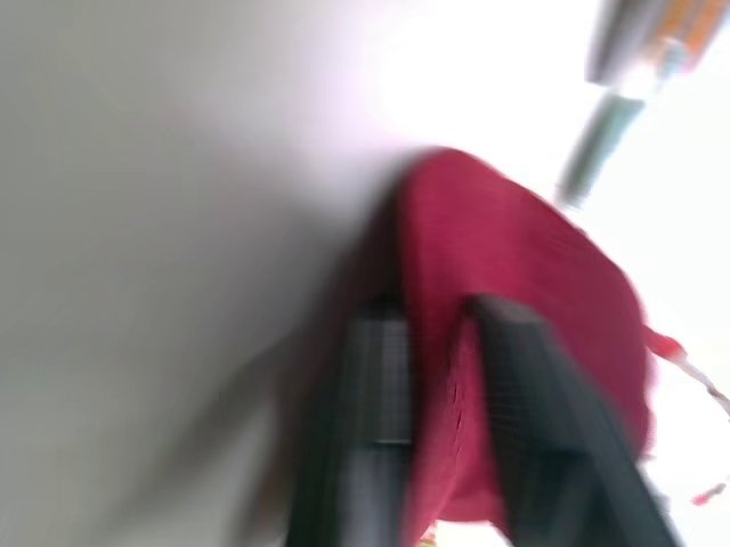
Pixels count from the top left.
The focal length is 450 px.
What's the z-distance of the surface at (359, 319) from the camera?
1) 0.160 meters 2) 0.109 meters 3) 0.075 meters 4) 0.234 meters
3
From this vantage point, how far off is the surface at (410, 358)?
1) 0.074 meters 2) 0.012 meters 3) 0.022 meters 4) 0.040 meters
1
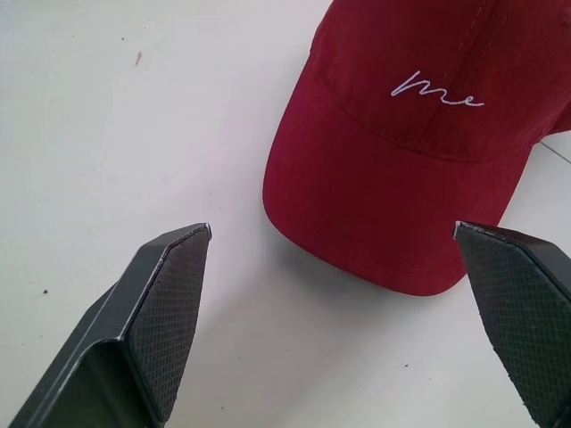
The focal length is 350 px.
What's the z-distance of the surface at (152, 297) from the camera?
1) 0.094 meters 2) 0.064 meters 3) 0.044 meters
2
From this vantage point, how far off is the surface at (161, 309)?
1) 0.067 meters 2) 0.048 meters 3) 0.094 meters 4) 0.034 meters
1
